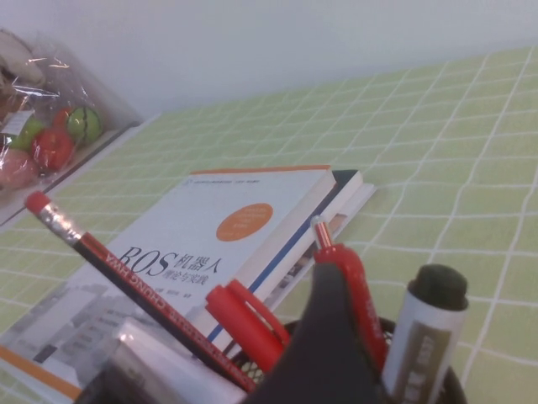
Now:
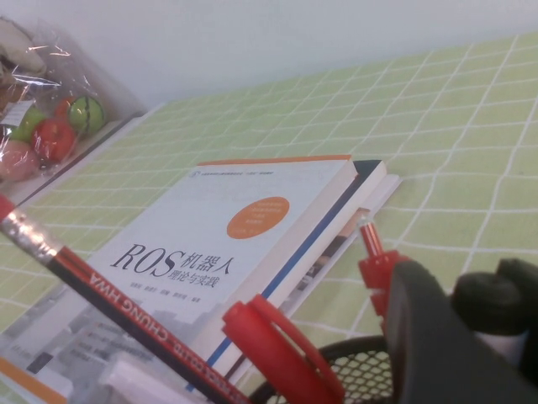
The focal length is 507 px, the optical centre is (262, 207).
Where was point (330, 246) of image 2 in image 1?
[310, 248]
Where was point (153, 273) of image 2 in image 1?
[148, 273]
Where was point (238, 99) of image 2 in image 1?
[230, 111]
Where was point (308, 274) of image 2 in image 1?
[289, 274]
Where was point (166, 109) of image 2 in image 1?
[161, 120]
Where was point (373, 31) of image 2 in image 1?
[356, 49]
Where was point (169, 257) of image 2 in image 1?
[163, 259]
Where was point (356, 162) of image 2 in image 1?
[334, 172]
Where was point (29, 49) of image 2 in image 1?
[29, 61]
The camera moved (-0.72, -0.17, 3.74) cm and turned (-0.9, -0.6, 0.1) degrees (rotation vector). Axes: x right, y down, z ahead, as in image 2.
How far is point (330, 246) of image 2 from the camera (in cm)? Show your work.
In image 1: (310, 248)
Lens distortion: small
Without the rotation = (310, 248) rotated by (0.9, 0.6, -0.1) degrees = (315, 240)
Parallax in x = 315 - 330 = -15 px
Pixels from centre = 315 - 262 = 53 px
Depth = (focal length × move right - pixels from centre × move ahead) / parallax = (507 × (-0.72) - 53 × 3.74) / (-15) = (-365.04 - 198.22) / (-15) = -563.26 / (-15) = 37.6 cm
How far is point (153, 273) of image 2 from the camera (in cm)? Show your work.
In image 1: (148, 273)
Lens distortion: small
Without the rotation = (148, 273) rotated by (0.9, 0.6, -0.1) degrees = (154, 265)
Parallax in y = 265 - 273 = -8 px, too small to triangulate
Depth by eye ≈ 37.1 cm
